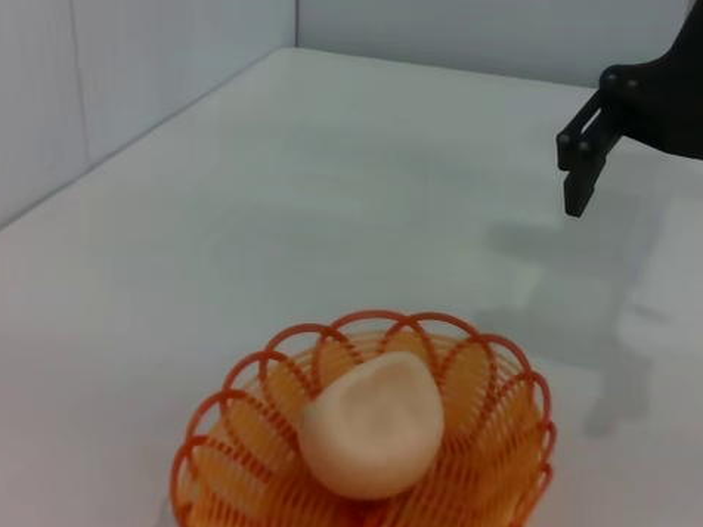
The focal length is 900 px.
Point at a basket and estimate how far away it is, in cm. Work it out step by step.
Location: (260, 524)
Edge pixels: (179, 450), (552, 447)
Apparent span = sqrt((552 - 179)^2 + (450 - 447)^2) = 373 px
Physical span ≈ 14.1 cm
Distance from the camera = focal length * physical span / apparent span = 900 * 14.1 / 373 = 34.0 cm
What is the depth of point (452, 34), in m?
0.86
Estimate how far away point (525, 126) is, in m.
0.76
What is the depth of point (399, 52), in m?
0.88
